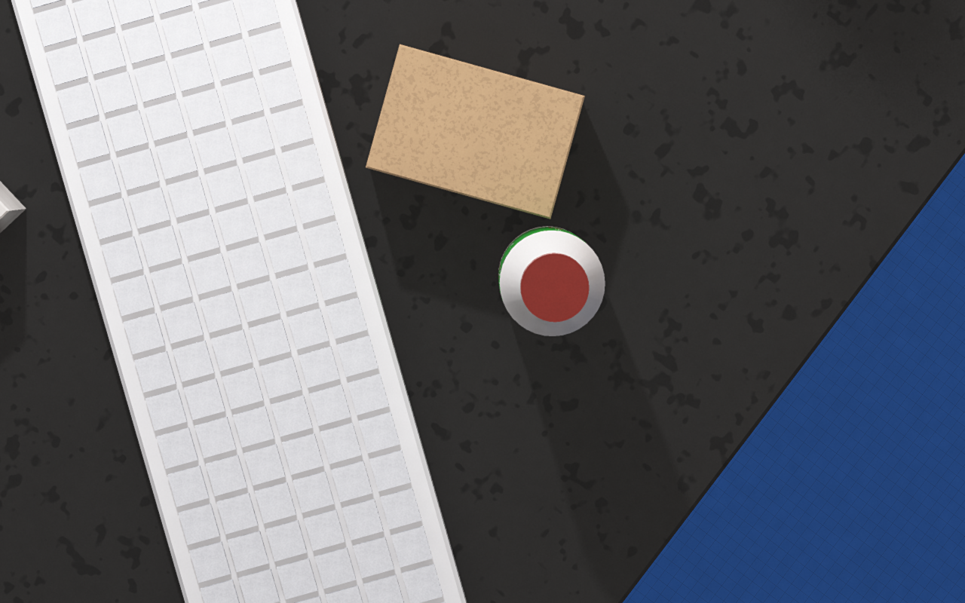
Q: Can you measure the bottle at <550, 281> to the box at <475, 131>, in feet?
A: 0.4 feet
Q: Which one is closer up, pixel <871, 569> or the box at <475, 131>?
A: the box at <475, 131>
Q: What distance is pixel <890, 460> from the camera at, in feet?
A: 7.5 feet
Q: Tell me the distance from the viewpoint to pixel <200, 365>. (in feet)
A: 4.5 feet
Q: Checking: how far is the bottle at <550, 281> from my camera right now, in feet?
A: 4.1 feet
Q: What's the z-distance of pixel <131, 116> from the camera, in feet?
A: 4.4 feet
